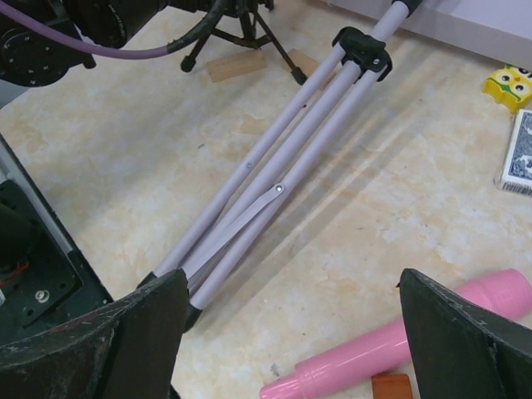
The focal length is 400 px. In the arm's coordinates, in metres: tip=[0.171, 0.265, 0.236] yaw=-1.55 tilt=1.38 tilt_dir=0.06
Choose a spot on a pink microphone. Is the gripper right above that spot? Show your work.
Pink microphone: at (370, 355)
Where the gripper would land: (335, 363)
Offset right in the picture ≈ 0.028 m
Offset up in the picture ≈ 0.005 m
Picture right, in the arm's axes = (cos(yaw), sin(yaw)) = (cos(-1.55), sin(-1.55)) = (0.021, -1.000)
Picture up, in the arm's axes = (-sin(yaw), cos(yaw)) = (1.000, 0.021)
Move = offset right × picture right + offset up × picture up = 0.028 × (0.021, -1.000) + 0.005 × (1.000, 0.021) = (0.006, -0.028) m
Goal = tip + move = (0.171, 0.265) + (0.006, -0.028) = (0.177, 0.237) m
Length of the move = √(0.006² + (-0.028)²) = 0.029 m
Lined up (within 0.02 m)? 0.029 ≥ 0.02, so no
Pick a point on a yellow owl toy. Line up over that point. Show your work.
Yellow owl toy: at (517, 86)
Where the gripper would land: (335, 363)
Offset right in the picture ≈ 0.206 m
Offset up in the picture ≈ 0.278 m
Picture right, in the arm's axes = (cos(yaw), sin(yaw)) = (cos(-1.55), sin(-1.55)) = (0.021, -1.000)
Picture up, in the arm's axes = (-sin(yaw), cos(yaw)) = (1.000, 0.021)
Move = offset right × picture right + offset up × picture up = 0.206 × (0.021, -1.000) + 0.278 × (1.000, 0.021) = (0.282, -0.200) m
Goal = tip + move = (0.171, 0.265) + (0.282, -0.200) = (0.453, 0.065) m
Length of the move = √(0.282² + (-0.200)²) = 0.346 m
Lined up before the move (within 0.02 m)? 0.346 ≥ 0.02, so no
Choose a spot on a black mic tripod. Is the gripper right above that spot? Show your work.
Black mic tripod: at (248, 20)
Where the gripper would land: (335, 363)
Offset right in the picture ≈ -0.089 m
Offset up in the picture ≈ 0.392 m
Picture right, in the arm's axes = (cos(yaw), sin(yaw)) = (cos(-1.55), sin(-1.55)) = (0.021, -1.000)
Picture up, in the arm's axes = (-sin(yaw), cos(yaw)) = (1.000, 0.021)
Move = offset right × picture right + offset up × picture up = -0.089 × (0.021, -1.000) + 0.392 × (1.000, 0.021) = (0.390, 0.097) m
Goal = tip + move = (0.171, 0.265) + (0.390, 0.097) = (0.561, 0.362) m
Length of the move = √(0.390² + 0.097²) = 0.402 m
Lined up (within 0.02 m)? 0.402 ≥ 0.02, so no
